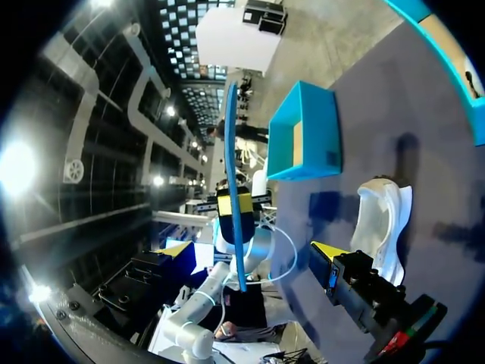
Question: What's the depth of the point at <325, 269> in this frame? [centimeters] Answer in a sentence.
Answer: In camera coordinates, the point at <325, 269> has a depth of 8.3 cm.

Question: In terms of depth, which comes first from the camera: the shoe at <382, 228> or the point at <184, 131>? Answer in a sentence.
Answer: Of the shoe at <382, 228> and the point at <184, 131>, the one in front from the camera's view is the shoe at <382, 228>.

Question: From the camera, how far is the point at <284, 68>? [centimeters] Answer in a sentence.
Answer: From where the picture was taken, the point at <284, 68> is about 319.5 cm away.

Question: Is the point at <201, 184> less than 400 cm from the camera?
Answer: no

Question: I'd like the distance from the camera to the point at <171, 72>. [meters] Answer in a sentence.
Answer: Seen from the camera, the point at <171, 72> lies at a depth of 5.061 m.

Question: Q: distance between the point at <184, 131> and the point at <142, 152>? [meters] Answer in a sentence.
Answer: The distance separating the point at <184, 131> and the point at <142, 152> is roughly 2.852 m.

